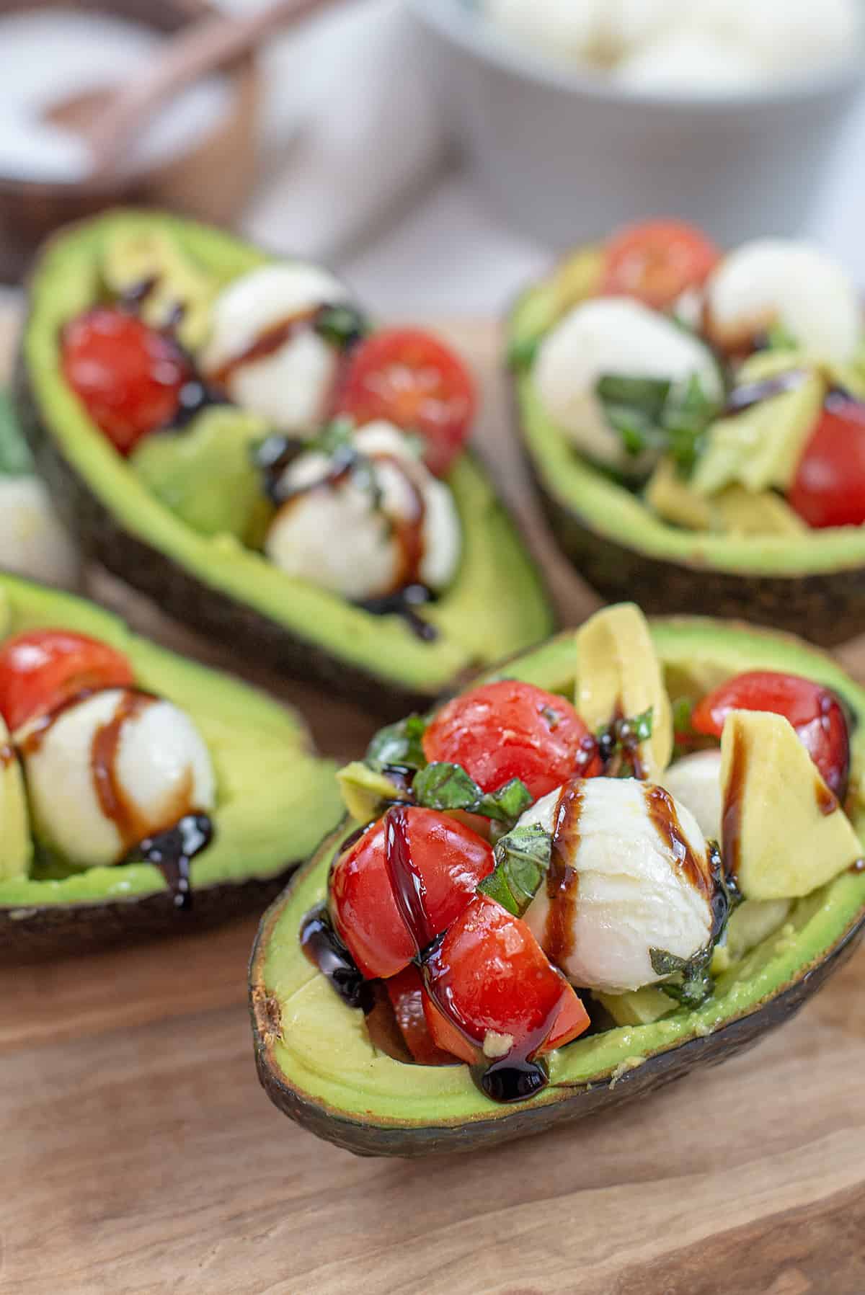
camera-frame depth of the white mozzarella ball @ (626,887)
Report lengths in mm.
248 mm
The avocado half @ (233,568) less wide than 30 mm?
Nope
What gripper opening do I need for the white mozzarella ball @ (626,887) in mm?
25 mm
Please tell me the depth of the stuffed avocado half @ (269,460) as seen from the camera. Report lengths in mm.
325 mm
